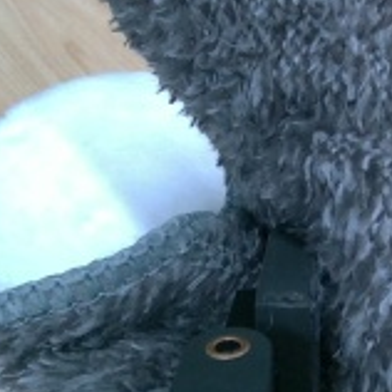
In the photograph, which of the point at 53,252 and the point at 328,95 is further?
the point at 53,252

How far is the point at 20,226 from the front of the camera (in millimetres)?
191

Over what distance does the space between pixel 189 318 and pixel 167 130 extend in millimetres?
94

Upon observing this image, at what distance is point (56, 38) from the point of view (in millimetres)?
387

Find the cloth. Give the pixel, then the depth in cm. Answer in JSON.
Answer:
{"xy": [323, 120], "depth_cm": 8.7}

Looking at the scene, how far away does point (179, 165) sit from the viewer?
180 mm

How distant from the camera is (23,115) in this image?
8.18 inches

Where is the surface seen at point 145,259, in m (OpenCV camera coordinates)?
(-0.010, 0.013, 0.116)

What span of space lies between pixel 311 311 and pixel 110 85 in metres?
0.15

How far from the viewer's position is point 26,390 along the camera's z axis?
0.332 feet

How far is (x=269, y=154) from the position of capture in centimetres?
9.3

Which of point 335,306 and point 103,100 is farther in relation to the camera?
point 103,100

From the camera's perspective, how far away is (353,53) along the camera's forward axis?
0.281 feet

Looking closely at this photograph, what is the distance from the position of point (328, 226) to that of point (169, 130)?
0.369 feet

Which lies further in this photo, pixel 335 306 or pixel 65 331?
pixel 65 331

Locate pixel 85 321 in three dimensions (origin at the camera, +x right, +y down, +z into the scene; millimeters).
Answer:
(-20, 23, 106)

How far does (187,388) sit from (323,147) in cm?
4.3

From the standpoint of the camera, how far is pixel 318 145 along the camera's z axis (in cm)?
8.6
